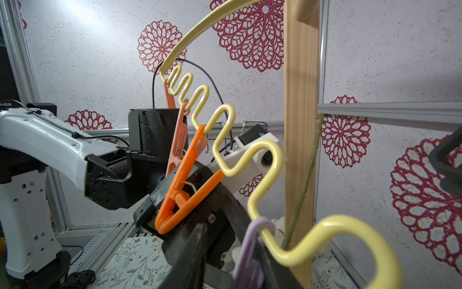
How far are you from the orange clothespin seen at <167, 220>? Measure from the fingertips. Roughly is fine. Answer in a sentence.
The orange clothespin seen at <167, 220> sits 2 in from the gripper's fingertips.
